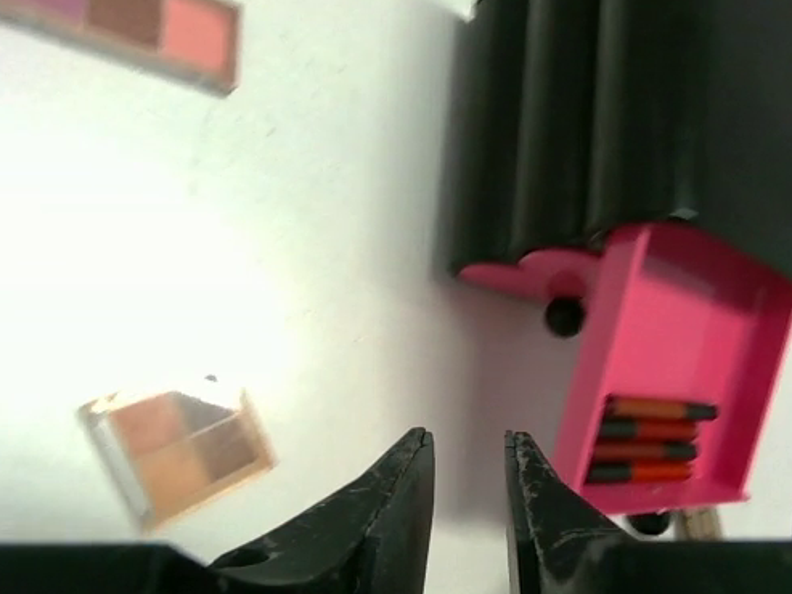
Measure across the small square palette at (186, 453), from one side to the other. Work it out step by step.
Real size ≈ 5.9 cm
Edge pixels: (157, 392), (208, 497)
Apparent size = √((208 − 157)² + (497 − 392)²) = 117 px
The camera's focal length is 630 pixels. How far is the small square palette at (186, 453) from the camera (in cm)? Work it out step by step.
Distance from the camera = focal length × real size / apparent size = 630 × 5.9 / 117 = 31.8 cm
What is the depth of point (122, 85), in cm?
30.4
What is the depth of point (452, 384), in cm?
42.7
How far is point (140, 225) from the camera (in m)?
0.31
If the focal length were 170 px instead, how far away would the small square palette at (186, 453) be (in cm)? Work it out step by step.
Distance from the camera = focal length × real size / apparent size = 170 × 5.9 / 117 = 8.6 cm
